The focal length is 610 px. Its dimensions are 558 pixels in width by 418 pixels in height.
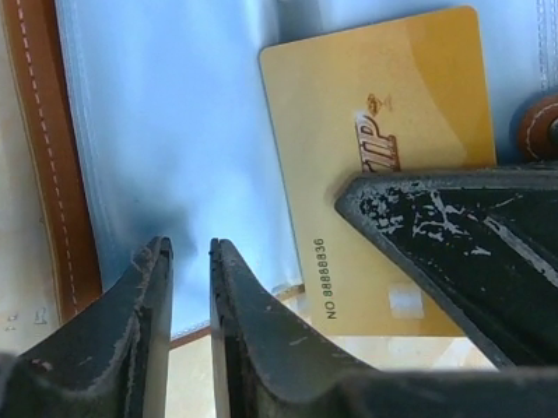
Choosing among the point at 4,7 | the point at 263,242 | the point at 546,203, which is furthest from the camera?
the point at 263,242

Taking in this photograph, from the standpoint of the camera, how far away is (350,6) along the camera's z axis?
0.510 ft

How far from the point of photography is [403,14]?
0.513 ft

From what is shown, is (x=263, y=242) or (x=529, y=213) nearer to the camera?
(x=529, y=213)

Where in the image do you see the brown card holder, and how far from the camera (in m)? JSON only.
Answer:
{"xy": [31, 120], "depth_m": 0.127}

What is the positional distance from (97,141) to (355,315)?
0.089m

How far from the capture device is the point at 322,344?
9.0 centimetres

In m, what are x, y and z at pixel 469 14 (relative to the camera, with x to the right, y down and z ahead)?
(0.045, -0.047, 0.150)

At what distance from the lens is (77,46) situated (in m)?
0.131

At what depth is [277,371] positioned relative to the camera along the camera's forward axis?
0.076 meters

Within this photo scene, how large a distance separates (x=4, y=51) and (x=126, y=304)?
0.216 ft

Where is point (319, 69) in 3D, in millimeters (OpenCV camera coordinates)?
(10, -37, 160)

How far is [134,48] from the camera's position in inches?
5.50

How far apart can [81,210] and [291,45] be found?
6.9 cm

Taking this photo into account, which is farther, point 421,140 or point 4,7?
point 421,140

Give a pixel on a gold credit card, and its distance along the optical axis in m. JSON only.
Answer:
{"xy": [376, 134], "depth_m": 0.161}

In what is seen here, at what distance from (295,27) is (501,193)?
6.6 cm

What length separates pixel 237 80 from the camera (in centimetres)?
15.9

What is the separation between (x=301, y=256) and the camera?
0.592ft
